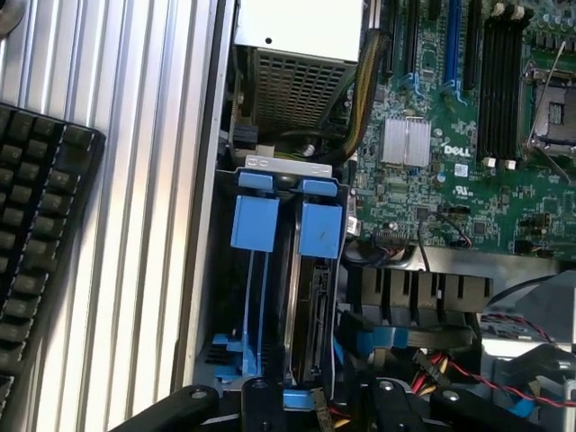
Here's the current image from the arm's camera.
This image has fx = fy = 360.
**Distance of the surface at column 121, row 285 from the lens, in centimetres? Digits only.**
31.9

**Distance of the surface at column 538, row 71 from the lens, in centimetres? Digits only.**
34.0

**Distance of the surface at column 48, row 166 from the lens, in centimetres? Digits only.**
28.4

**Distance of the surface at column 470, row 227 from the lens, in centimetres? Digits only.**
33.0

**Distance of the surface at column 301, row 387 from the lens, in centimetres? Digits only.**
17.6

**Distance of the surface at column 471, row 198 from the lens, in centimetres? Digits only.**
33.1

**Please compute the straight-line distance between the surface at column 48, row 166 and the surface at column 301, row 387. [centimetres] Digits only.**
26.0

